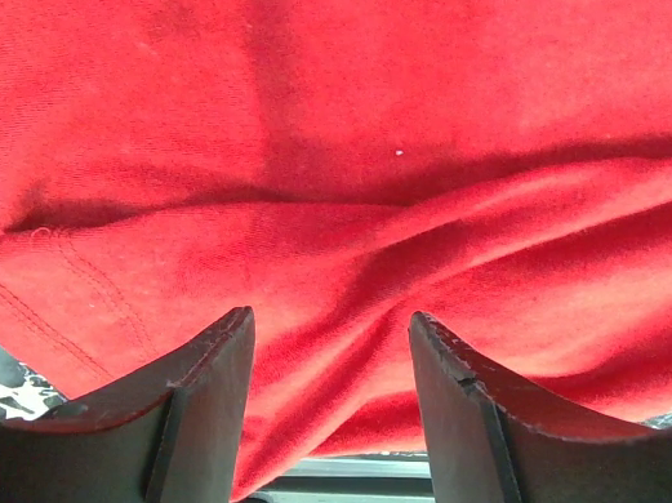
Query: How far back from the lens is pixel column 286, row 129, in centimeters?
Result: 13.9 centimeters
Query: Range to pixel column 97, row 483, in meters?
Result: 0.054 meters
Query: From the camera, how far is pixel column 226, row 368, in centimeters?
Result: 10.9 centimeters
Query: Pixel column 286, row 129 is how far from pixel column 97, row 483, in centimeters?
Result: 10.4 centimeters
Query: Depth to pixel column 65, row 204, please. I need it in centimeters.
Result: 16.0 centimeters
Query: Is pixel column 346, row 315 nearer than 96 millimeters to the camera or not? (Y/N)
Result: N
